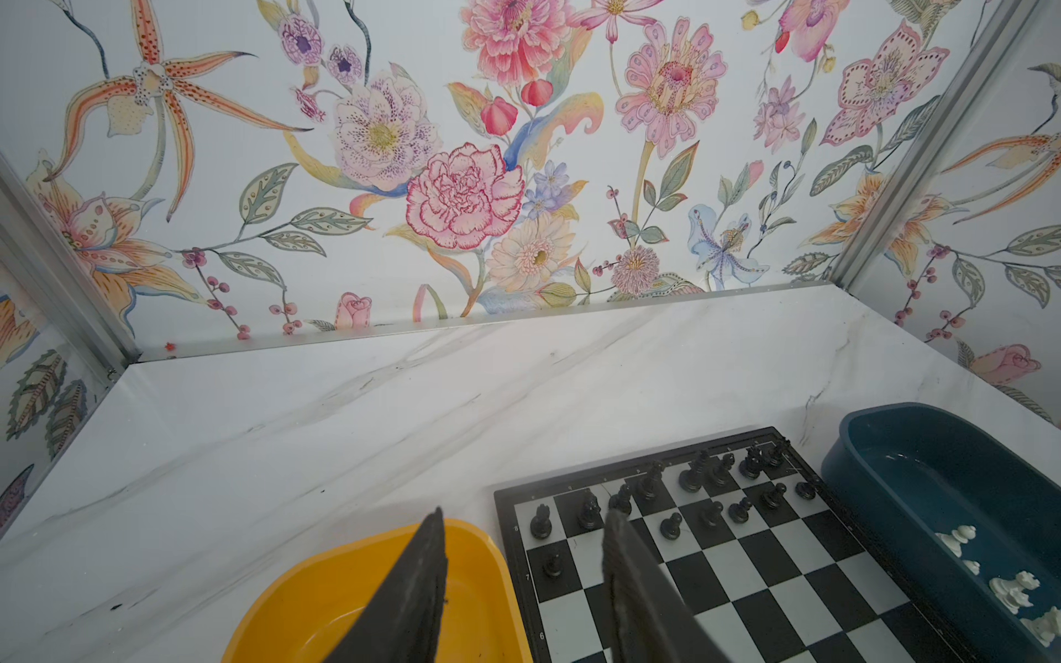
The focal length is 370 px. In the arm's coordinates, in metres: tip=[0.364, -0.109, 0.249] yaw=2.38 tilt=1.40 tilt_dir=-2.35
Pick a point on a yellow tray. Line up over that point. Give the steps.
Yellow tray: pixel (296, 622)
Spot straight below the gripper: below the image
Error right in the image ≈ -0.133 m
Error up in the image ≈ 0.044 m
Image right, in the arm's axes = (cos(yaw), sin(yaw)) = (cos(2.38), sin(2.38)) = (-0.724, 0.690)
Image up, in the arm's axes = (-sin(yaw), cos(yaw)) = (-0.690, -0.724)
Move = error right · image right + error up · image up = -0.133 · (-0.724, 0.690) + 0.044 · (-0.690, -0.724) = (0.066, -0.124) m
Goal = tip + move = (0.364, -0.109) + (0.066, -0.124) = (0.430, -0.233) m
Distance to move = √(0.066² + (-0.124)²) = 0.140 m
Already lined up (within 0.02 m)? 0.140 ≥ 0.02, so no
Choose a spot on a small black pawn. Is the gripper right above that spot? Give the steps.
Small black pawn: pixel (672, 526)
Spot straight below the gripper: below the image
Error right in the image ≈ 0.141 m
Error up in the image ≈ 0.108 m
Image right, in the arm's axes = (cos(yaw), sin(yaw)) = (cos(2.38), sin(2.38)) = (-0.724, 0.690)
Image up, in the arm's axes = (-sin(yaw), cos(yaw)) = (-0.690, -0.724)
Move = error right · image right + error up · image up = 0.141 · (-0.724, 0.690) + 0.108 · (-0.690, -0.724) = (-0.177, 0.019) m
Goal = tip + move = (0.364, -0.109) + (-0.177, 0.019) = (0.187, -0.090) m
Distance to move = √((-0.177)² + 0.019²) = 0.178 m
Lined up (within 0.02 m)? 0.178 ≥ 0.02, so no
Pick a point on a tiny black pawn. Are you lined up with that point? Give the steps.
Tiny black pawn: pixel (550, 567)
Spot straight below the gripper: below the image
Error right in the image ≈ 0.039 m
Error up in the image ≈ 0.081 m
Image right, in the arm's axes = (cos(yaw), sin(yaw)) = (cos(2.38), sin(2.38)) = (-0.724, 0.690)
Image up, in the arm's axes = (-sin(yaw), cos(yaw)) = (-0.690, -0.724)
Move = error right · image right + error up · image up = 0.039 · (-0.724, 0.690) + 0.081 · (-0.690, -0.724) = (-0.084, -0.032) m
Goal = tip + move = (0.364, -0.109) + (-0.084, -0.032) = (0.280, -0.141) m
Distance to move = √((-0.084)² + (-0.032)²) = 0.090 m
Lined up (within 0.02 m)? 0.090 ≥ 0.02, so no
